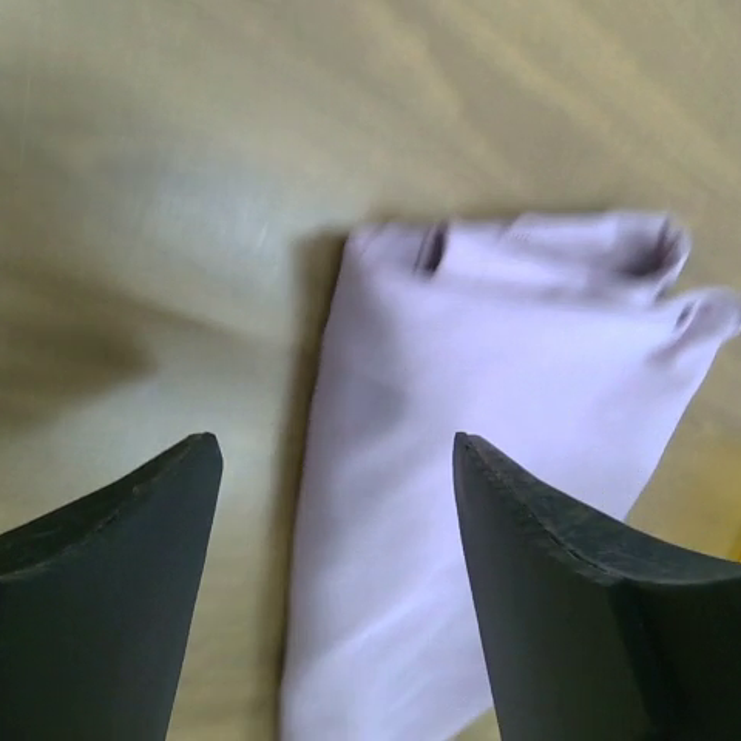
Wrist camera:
Is the pink cloth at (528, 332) left or right of the gripper, and by how much?
a. right: 6.2 cm
b. left: 6.2 cm
Answer: a
how far is the pink cloth in front of gripper along the direction its pointing
a. 10.4 cm
b. 5.6 cm
Answer: b
